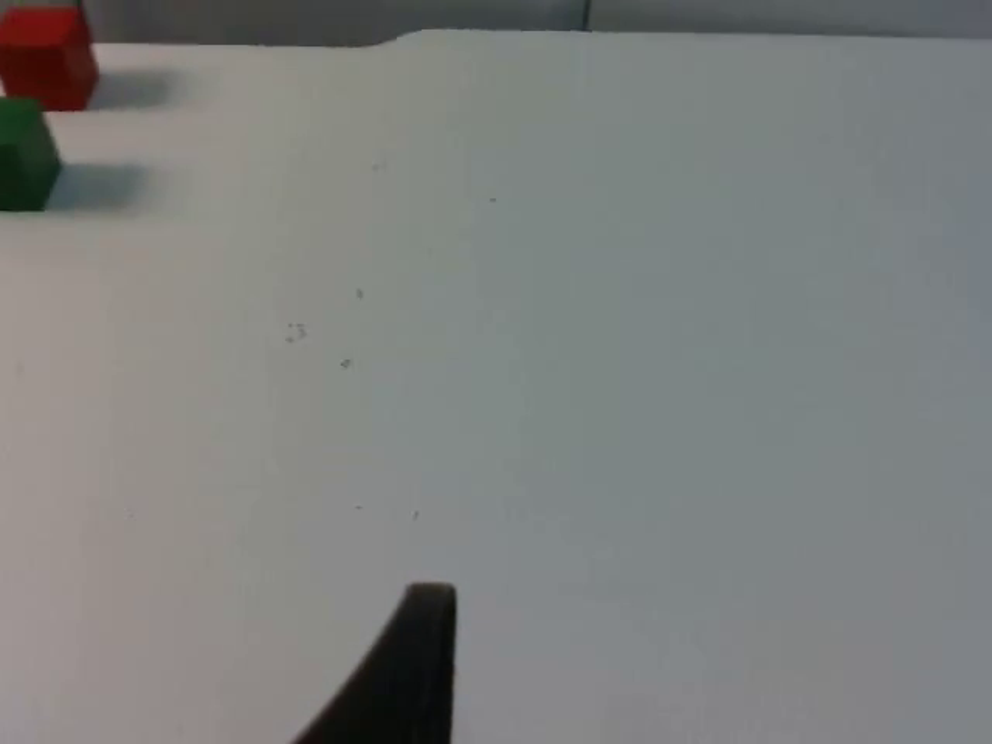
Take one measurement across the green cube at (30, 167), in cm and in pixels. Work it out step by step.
Real size ≈ 6.6 cm
Edge pixels: (30, 99), (30, 210)
Size in the image = 210 - 99 = 111 px
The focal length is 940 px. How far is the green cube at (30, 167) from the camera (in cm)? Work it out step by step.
Distance from the camera = focal length · real size / size in the image = 940 · 6.6 / 111 = 55.9 cm
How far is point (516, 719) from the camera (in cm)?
38.7
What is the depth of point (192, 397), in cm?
49.5
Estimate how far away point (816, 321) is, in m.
0.54
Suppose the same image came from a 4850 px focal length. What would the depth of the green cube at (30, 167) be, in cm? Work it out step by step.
Distance from the camera = focal length · real size / size in the image = 4850 · 6.6 / 111 = 288.4 cm
